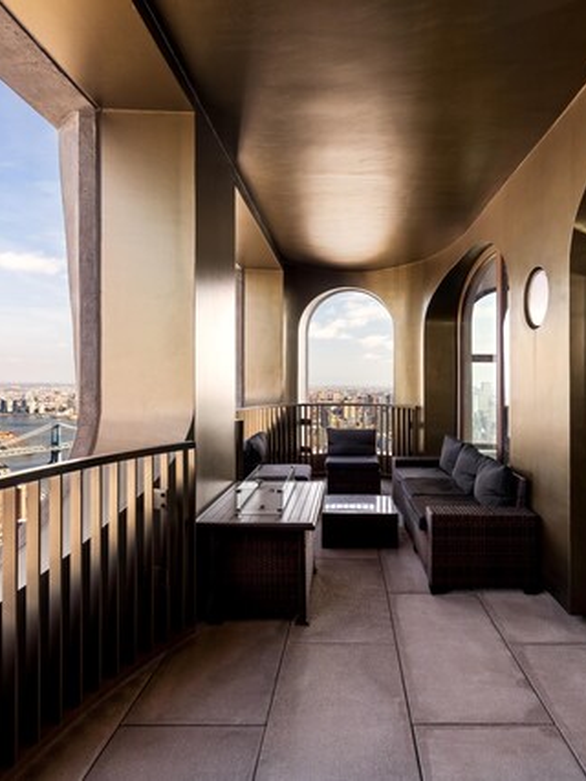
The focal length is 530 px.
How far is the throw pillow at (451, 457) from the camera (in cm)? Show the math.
Endpoints: (455, 437), (442, 470)
Real size ≈ 37.1 cm
Apparent size = √((455 - 442)² + (470 - 437)²) = 35 px
Depth = focal length · real size / apparent size = 530 · 37.1 / 35 = 561.8 cm
